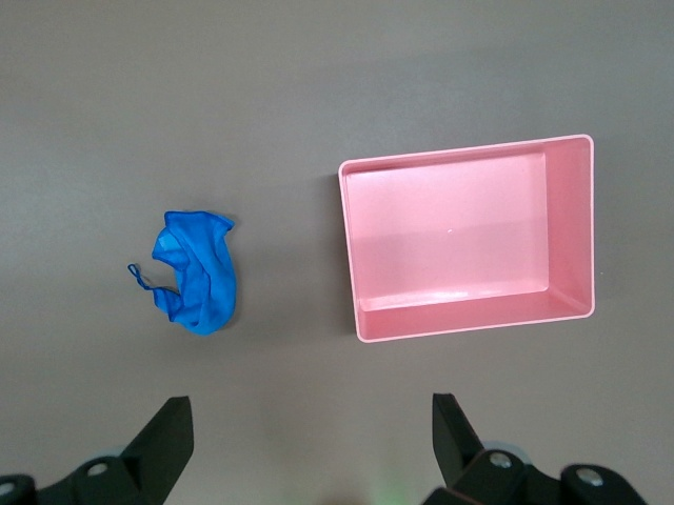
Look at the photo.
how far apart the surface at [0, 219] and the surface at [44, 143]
Around 0.140 metres

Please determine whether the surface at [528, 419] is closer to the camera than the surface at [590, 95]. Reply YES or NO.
NO

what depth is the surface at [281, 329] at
Around 0.653 metres

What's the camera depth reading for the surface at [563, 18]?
Around 0.568 metres

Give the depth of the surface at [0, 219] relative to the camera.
Around 0.622 metres

